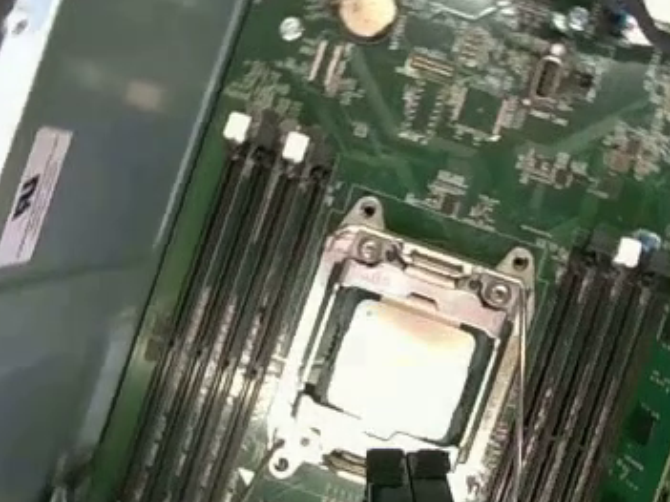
Operator: In this picture, how far from the camera is the green board @ (520, 125) in millimeters? Answer in JSON.
Robot: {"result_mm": 260}
Operator: For the log: distance between the chip @ (403, 361) and the rod @ (523, 384) in millimeters? Answer in JSON.
Robot: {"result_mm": 43}
Operator: farther from camera: the rod @ (523, 384) than pixel (132, 31)? Answer in JSON.
Robot: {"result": true}
Operator: How far off is the round coin battery @ (363, 8) from whoever took this picture in millimeters? Answer in JSON.
Robot: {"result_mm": 255}
Operator: What's the range from the camera to the socket @ (294, 445) in millimeters? Answer in JSON.
Robot: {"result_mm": 267}
Operator: Looking at this photo, what's the depth of pixel (459, 212) in millimeters? Answer in JSON.
Robot: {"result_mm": 263}
